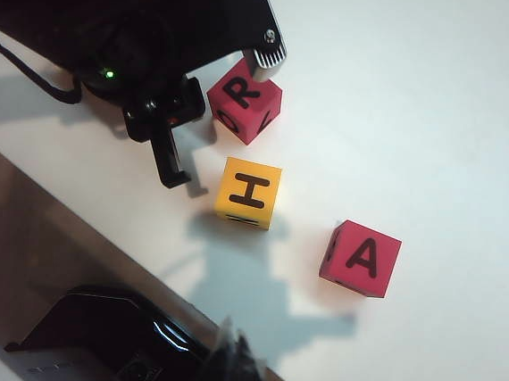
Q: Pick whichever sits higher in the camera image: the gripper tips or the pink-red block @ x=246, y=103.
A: The pink-red block @ x=246, y=103 is higher in the camera image.
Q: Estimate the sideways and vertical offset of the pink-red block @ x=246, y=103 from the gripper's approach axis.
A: Shift 2.1 centimeters left and 4.8 centimeters down.
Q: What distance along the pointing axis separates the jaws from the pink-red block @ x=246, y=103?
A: Around 29.6 centimeters forward.
